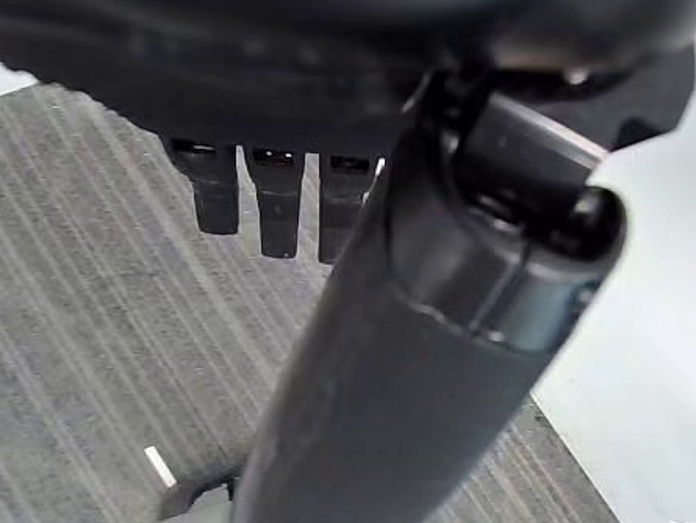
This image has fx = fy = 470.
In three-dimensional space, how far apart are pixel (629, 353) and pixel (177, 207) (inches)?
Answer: 21.2 inches
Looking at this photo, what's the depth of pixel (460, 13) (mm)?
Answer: 46 millimetres
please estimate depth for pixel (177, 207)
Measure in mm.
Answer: 608 millimetres
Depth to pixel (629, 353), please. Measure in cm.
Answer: 46.3 centimetres
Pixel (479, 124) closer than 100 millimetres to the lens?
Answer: Yes
